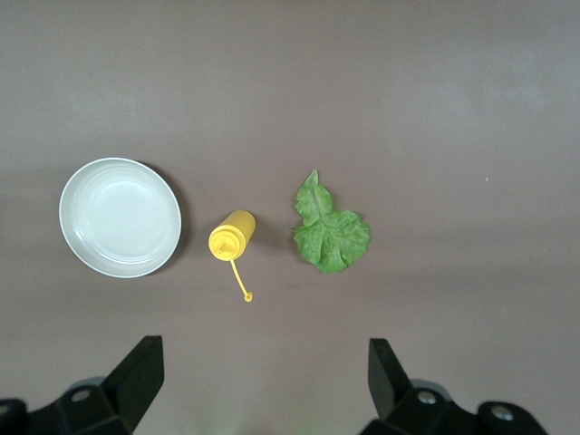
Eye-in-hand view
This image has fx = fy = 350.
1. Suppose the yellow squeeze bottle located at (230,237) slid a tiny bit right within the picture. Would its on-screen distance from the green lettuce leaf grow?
no
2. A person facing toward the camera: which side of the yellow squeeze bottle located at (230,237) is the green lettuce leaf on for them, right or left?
left
